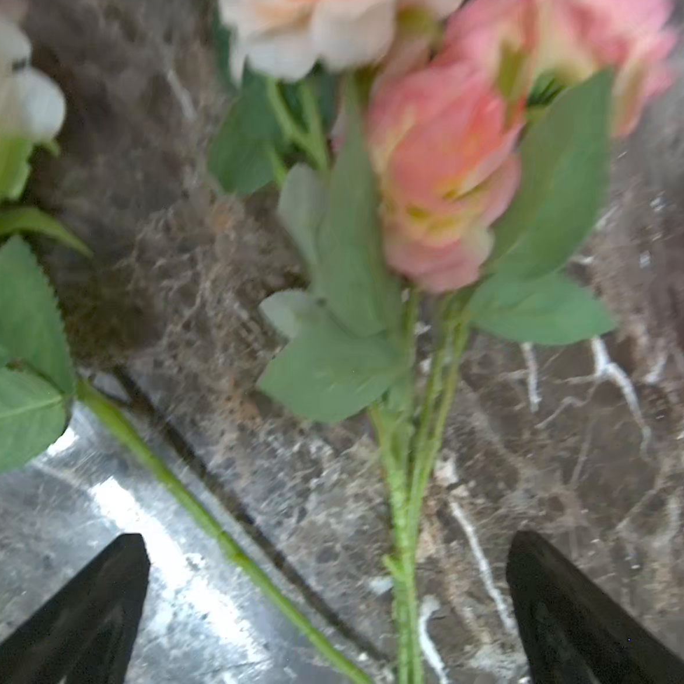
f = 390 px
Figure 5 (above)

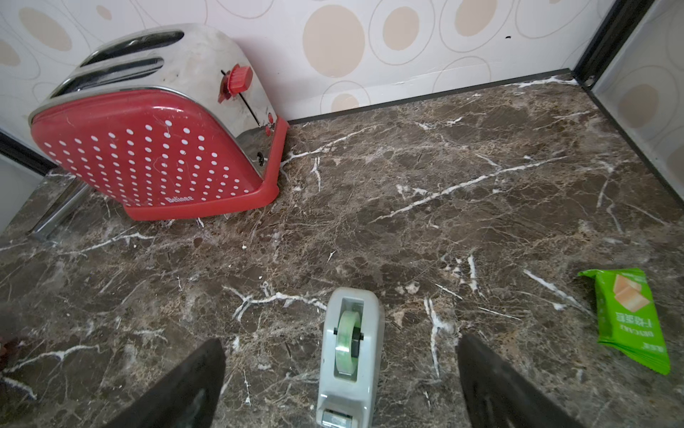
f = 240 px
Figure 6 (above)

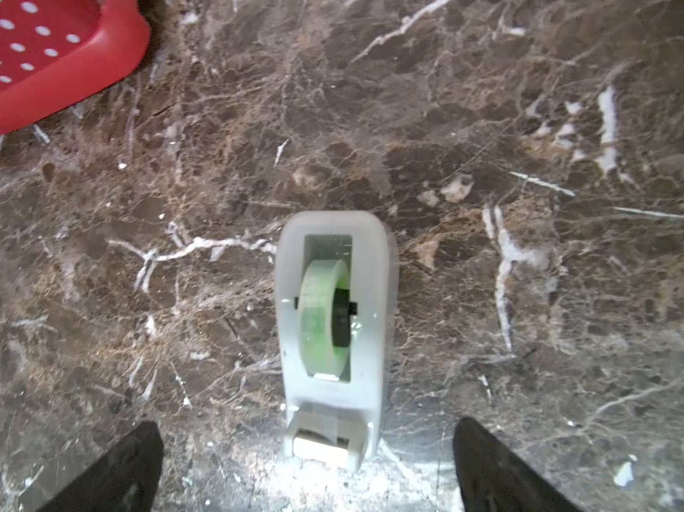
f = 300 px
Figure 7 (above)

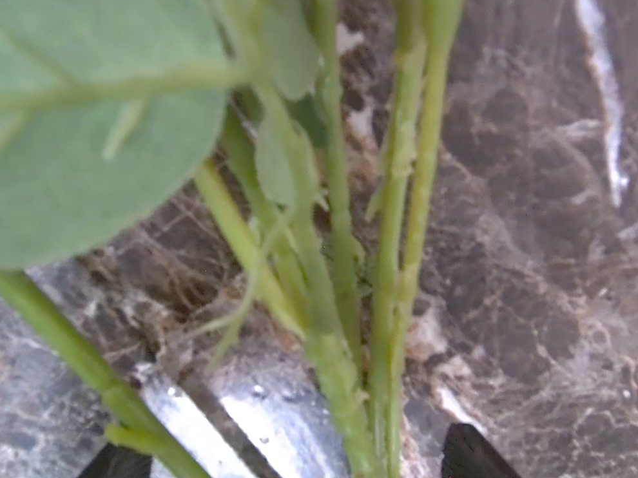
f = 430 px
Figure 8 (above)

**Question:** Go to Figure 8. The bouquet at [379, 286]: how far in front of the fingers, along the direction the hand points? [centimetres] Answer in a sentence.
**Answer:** Projected onto the approach axis, the distance from the fingertips to the bouquet at [379, 286] comes to 1.5 centimetres.

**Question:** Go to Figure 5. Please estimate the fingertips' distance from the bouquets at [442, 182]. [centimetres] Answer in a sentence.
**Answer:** The distance from the fingertips to the bouquets at [442, 182] is 9.8 centimetres.

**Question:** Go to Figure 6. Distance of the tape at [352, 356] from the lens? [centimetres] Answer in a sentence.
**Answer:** Measured from the camera, the tape at [352, 356] is 22.1 centimetres away.

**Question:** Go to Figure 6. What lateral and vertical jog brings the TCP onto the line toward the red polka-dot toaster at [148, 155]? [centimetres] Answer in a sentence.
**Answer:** For a straight-on approach to the red polka-dot toaster at [148, 155], shift the end effector 23.5 centimetres to the left and 1.7 centimetres up.

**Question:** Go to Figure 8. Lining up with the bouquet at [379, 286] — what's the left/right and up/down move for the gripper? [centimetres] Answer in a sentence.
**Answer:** For a straight-on approach to the bouquet at [379, 286], shift the end effector 1.9 centimetres to the right and 3.0 centimetres up.

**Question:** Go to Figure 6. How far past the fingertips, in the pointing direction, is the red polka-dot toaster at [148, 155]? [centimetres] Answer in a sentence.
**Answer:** Along where the gripper points, the separation between its tips and the red polka-dot toaster at [148, 155] is 22.1 centimetres.

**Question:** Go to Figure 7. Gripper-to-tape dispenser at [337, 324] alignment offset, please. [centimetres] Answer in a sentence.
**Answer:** Depth aside, aligning with the tape dispenser at [337, 324] needs a move of 1.2 centimetres to the right and 0.9 centimetres up.

